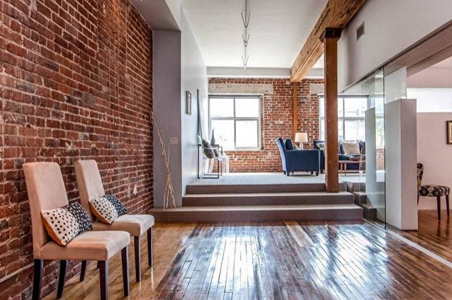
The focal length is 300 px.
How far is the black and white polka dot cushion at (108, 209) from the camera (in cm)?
268.9
